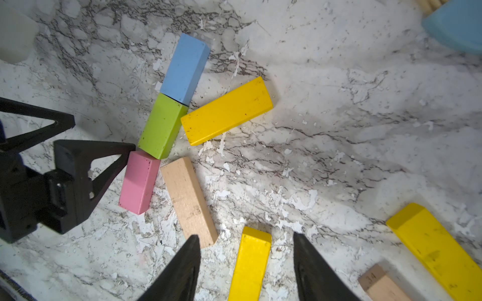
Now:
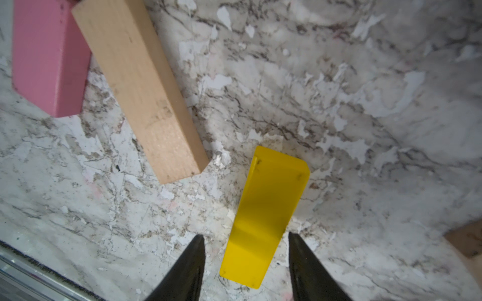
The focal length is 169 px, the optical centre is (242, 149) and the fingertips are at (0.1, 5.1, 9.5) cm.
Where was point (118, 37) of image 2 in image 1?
[179, 179]
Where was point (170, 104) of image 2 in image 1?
[200, 207]
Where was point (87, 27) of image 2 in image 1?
[165, 173]
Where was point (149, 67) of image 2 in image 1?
[192, 190]
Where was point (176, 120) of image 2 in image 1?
[202, 215]
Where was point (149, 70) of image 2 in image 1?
[191, 192]
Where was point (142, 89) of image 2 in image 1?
[187, 200]
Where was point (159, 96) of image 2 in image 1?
[195, 203]
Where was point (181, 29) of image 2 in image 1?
[207, 170]
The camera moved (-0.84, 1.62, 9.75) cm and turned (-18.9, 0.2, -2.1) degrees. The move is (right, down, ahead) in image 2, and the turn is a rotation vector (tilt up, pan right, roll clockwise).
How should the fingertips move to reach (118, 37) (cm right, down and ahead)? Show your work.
In image 1: (179, 179)
Lens distortion: small, but non-square pixels can throw off triangulation
Estimated depth ≈ 7.9 cm
Right of the camera ≈ -5.8 cm
Down from the camera ≈ -4.9 cm
From the fingertips = (right, down, depth) − fingertips = (-5.8, -4.9, 7.9) − (0.1, 5.1, 9.5) = (-5.9, -10.0, -1.6) cm
Is that point where the fingertips would close? no
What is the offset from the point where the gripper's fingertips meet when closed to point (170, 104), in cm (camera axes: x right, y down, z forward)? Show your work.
In image 1: (200, 207)
Lens distortion: small, but non-square pixels can throw off triangulation
Estimated depth ≈ 8.5 cm
Right of the camera ≈ -3.6 cm
Down from the camera ≈ -2.1 cm
From the fingertips = (right, down, depth) − fingertips = (-3.6, -2.1, 8.5) − (0.1, 5.1, 9.5) = (-3.7, -7.2, -1.0) cm
Is that point where the fingertips would close? no
